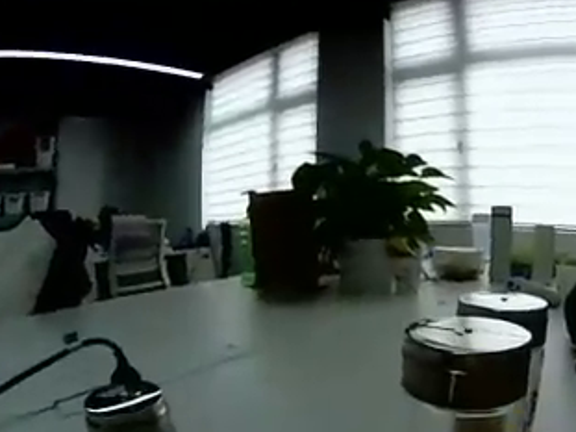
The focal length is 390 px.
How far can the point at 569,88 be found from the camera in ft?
6.087

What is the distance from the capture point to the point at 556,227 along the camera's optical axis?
1.912 metres

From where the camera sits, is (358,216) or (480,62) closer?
(358,216)

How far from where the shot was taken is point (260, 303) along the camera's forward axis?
33.66 inches

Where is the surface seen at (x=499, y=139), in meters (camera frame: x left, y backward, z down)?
(-1.308, -2.203, -0.541)

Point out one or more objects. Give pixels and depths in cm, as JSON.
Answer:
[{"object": "potted plant", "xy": [367, 217], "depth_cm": 90.3}, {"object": "taller bottle", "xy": [467, 382], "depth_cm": 11.8}]

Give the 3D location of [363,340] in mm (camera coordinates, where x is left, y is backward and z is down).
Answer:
(-108, -532, 178)

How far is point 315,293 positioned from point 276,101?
3.043 metres

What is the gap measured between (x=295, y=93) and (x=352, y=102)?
728 mm

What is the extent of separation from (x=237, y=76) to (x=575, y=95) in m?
3.314

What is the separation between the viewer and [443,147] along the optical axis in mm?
2486

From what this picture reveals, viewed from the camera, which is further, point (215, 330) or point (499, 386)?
point (215, 330)

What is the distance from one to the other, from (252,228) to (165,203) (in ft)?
14.057

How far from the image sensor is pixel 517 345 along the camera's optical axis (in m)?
0.119

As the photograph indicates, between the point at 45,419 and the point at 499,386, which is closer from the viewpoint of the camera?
the point at 499,386

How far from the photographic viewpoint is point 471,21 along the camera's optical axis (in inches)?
91.19

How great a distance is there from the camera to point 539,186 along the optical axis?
200.8cm

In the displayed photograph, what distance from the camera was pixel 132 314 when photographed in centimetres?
77.2
